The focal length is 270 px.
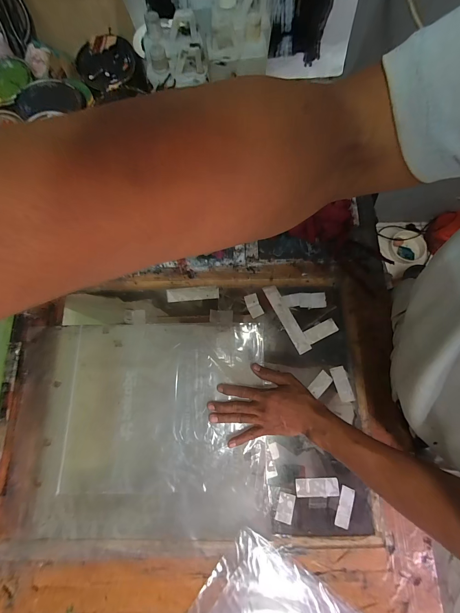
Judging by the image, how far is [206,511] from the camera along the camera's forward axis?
0.430 m

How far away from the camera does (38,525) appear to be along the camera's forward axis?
1.401ft

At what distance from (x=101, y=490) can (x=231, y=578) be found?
0.243m

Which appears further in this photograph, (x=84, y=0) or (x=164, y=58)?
(x=84, y=0)

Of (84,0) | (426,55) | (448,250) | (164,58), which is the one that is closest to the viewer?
(426,55)

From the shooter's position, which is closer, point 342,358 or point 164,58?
point 164,58

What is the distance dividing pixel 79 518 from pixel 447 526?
20.07 inches

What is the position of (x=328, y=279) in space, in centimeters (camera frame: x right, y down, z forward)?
(19.8, -5.4, 53.9)

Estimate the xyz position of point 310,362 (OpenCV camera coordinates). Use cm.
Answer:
(14.8, 10.4, 49.4)

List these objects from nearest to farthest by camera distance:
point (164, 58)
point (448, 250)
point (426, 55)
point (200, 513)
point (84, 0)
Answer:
point (426, 55) < point (448, 250) < point (164, 58) < point (200, 513) < point (84, 0)

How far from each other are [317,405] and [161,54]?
0.572 m

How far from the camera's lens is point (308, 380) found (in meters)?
0.486

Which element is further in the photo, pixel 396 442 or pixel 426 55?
pixel 396 442

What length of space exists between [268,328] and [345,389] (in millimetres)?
174

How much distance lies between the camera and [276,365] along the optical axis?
19.35 inches

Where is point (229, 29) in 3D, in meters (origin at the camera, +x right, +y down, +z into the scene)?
(-0.001, -0.417, 0.404)

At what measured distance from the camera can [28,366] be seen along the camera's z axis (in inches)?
19.43

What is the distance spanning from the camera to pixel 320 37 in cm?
54.9

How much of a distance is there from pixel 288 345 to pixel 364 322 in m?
0.154

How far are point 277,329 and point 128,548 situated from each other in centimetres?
42.5

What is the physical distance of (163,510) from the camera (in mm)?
426

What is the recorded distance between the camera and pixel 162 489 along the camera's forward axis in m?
0.438

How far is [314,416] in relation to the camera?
16.47 inches
